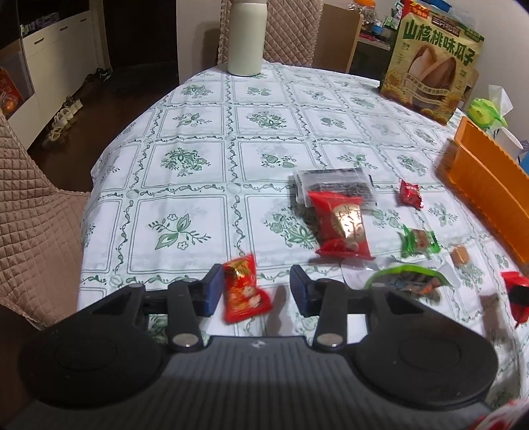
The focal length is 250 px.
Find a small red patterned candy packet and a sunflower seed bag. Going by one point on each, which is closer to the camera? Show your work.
Small red patterned candy packet: pixel (247, 300), depth: about 16.1 cm
Sunflower seed bag: pixel (436, 51), depth: about 31.5 cm
Depths: 16.1 < 31.5
Closer to the camera: small red patterned candy packet
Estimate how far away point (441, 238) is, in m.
0.224
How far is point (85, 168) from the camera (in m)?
1.241
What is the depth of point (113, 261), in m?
0.176
